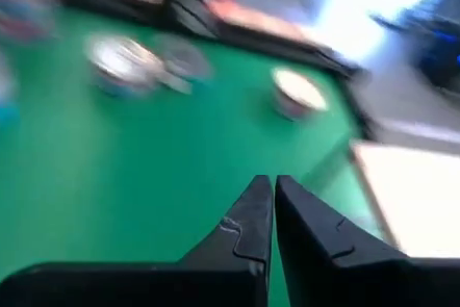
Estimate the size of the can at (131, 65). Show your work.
Real size ≈ 9.7 cm
Edge pixels: (92, 65), (162, 65)
Apparent size = 162 - 92 = 70 px
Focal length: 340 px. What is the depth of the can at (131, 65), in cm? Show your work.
Depth = focal length × real size / apparent size = 340 × 9.7 / 70 = 47.1 cm
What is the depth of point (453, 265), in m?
0.04
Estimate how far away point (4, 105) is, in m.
0.38
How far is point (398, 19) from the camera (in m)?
3.86
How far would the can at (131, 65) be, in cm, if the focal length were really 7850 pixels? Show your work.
Depth = focal length × real size / apparent size = 7850 × 9.7 / 70 = 1087.8 cm
